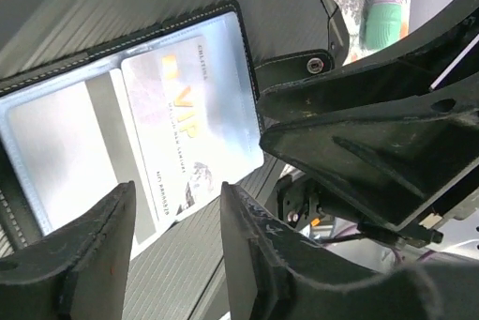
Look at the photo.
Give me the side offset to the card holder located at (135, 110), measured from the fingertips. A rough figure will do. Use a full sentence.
The side offset from the fingertips to the card holder located at (135, 110) works out to 0.02 m left.
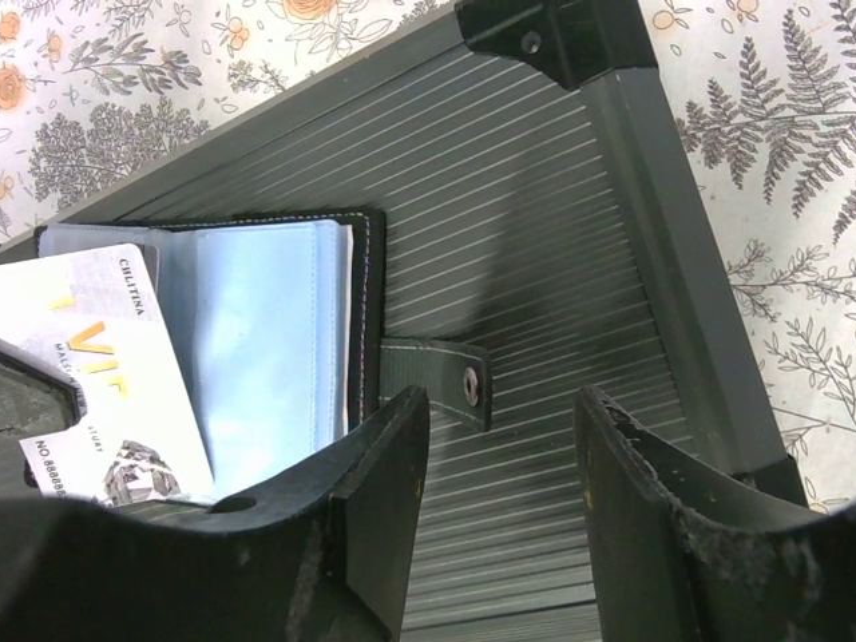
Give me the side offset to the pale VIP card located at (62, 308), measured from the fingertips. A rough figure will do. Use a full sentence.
The side offset from the fingertips to the pale VIP card located at (62, 308) works out to 0.14 m left.
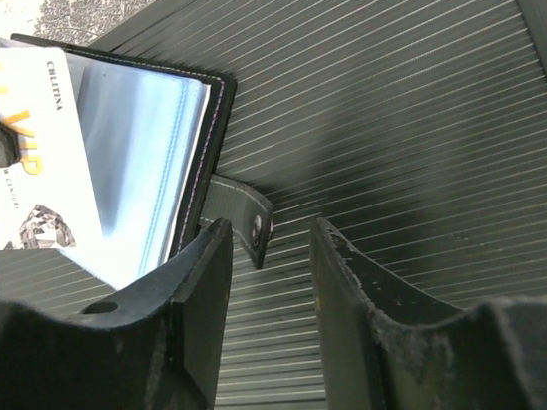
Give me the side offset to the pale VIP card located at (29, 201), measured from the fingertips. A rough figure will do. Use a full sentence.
The side offset from the fingertips to the pale VIP card located at (29, 201) works out to 0.10 m left.
